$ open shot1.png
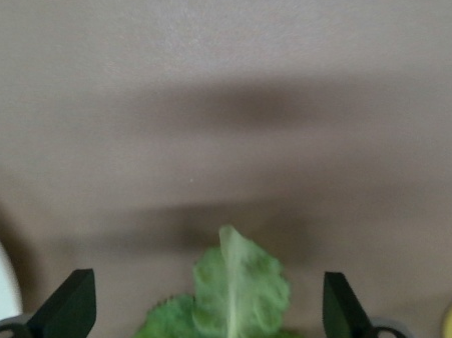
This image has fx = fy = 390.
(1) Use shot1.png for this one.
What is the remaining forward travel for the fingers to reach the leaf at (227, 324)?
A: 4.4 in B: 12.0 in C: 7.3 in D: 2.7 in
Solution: D
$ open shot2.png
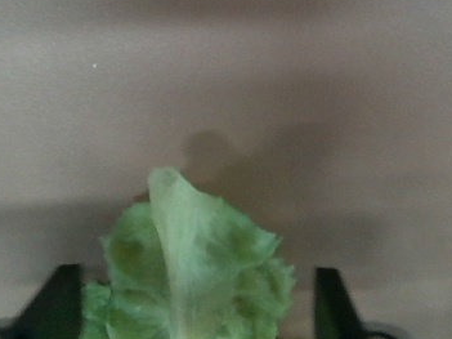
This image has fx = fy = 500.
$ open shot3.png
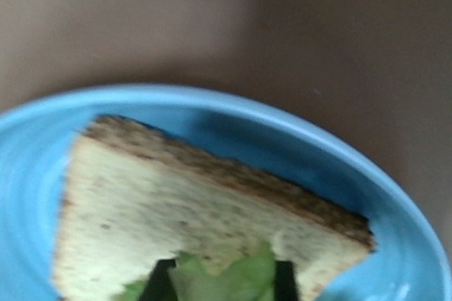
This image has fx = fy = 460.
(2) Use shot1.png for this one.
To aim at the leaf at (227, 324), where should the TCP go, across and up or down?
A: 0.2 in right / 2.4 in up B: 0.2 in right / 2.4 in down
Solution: B
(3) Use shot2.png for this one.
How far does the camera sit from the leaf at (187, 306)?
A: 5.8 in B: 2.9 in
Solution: A
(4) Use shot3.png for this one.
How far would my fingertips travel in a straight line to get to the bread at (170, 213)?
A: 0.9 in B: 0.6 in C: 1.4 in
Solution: C
